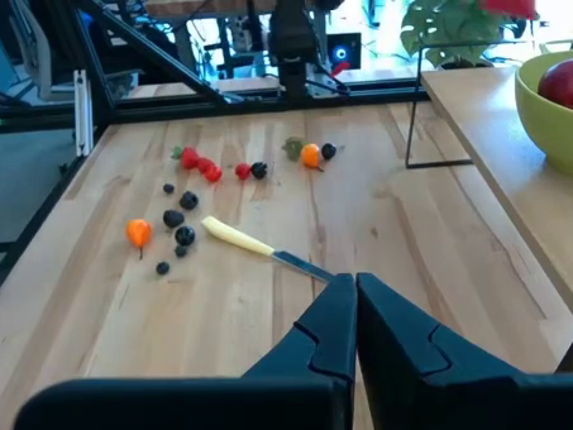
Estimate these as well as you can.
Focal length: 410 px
(1) do i go right to grab the dark berry at (186, 234)?
(A) Yes (B) No
Solution: B
(2) Give the horizontal offset in the image from the fingertips to the knife at (216, 228).
(A) 14 cm left (B) 14 cm right
Solution: A
(3) how far forward must the claw go to be level with the dark berry at (186, 234)
(A) 74 cm (B) 37 cm
Solution: B
(4) Is the knife at (216, 228) beyond where the jaws end up after a 83 cm advance along their pointing direction?
(A) No (B) Yes
Solution: A
